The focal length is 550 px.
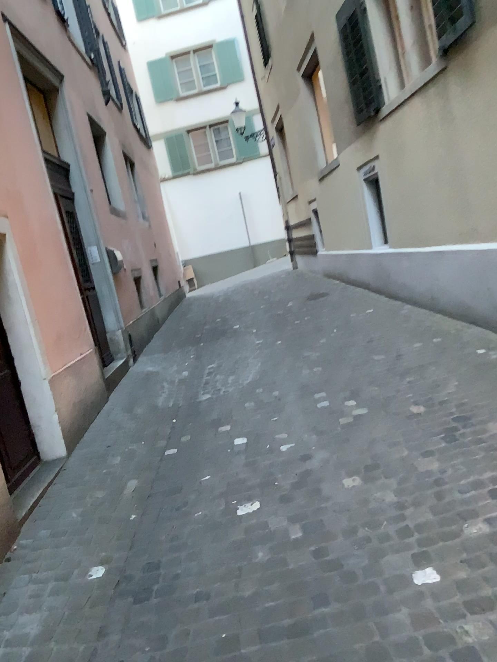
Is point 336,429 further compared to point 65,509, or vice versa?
point 336,429

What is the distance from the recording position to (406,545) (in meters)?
2.25

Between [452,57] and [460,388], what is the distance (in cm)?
284

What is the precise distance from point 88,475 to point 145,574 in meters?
1.30

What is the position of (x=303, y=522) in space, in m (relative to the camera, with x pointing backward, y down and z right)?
(-2.60, 0.94, 0.26)

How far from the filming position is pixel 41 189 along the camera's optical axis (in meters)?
4.62

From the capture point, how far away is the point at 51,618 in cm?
228

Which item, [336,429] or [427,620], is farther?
[336,429]

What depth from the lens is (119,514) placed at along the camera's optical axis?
10.0 feet

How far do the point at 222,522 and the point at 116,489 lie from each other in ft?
3.02

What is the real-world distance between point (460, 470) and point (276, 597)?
3.69 feet

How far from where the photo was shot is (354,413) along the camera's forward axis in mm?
3729

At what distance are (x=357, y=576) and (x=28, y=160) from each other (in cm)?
386

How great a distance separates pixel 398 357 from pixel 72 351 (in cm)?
275

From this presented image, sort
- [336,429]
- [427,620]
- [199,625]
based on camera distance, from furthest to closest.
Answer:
[336,429] → [199,625] → [427,620]

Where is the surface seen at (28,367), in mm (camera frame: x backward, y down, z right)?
(-3867, 306, -1539)

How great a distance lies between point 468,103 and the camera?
14.9 ft

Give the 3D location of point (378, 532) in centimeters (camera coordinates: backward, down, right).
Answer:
(-238, 90, 56)

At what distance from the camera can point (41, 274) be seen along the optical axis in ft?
14.0

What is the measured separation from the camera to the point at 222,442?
381cm

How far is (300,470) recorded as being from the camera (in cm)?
312

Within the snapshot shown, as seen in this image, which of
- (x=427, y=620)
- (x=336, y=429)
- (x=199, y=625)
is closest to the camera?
(x=427, y=620)

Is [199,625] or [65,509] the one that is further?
[65,509]
